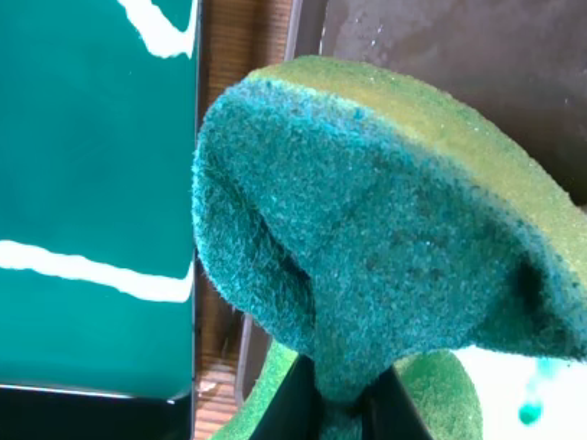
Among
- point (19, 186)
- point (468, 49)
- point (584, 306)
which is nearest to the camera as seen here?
point (584, 306)

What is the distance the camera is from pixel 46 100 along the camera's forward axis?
0.705 feet

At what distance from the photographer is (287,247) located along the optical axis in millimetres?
77

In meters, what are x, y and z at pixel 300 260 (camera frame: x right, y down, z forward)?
(0.001, 0.007, 0.077)

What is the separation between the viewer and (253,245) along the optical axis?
79 mm

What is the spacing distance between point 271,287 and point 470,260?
0.108 feet

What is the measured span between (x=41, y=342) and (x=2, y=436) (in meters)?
0.047

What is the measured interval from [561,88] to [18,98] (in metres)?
0.238

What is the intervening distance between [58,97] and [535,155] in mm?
215

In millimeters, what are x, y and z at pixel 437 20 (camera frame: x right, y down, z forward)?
(60, -82, 186)

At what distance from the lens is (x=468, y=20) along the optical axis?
0.605 ft

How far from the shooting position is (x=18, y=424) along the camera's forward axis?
260mm

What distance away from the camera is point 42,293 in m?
0.254

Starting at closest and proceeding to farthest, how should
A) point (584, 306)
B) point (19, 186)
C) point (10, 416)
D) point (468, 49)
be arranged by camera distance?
point (584, 306) < point (468, 49) < point (19, 186) < point (10, 416)

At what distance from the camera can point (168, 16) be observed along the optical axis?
0.196 meters

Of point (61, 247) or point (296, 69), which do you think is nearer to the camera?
point (296, 69)

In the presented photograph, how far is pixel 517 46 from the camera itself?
186 mm

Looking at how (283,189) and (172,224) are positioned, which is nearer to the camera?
(283,189)

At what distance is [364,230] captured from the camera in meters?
0.068

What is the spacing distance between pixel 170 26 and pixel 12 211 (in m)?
0.119

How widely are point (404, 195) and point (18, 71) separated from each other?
0.207 meters

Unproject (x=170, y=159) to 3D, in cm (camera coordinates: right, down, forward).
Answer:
(-5.5, -2.8, 22.0)

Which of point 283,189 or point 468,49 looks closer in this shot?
point 283,189
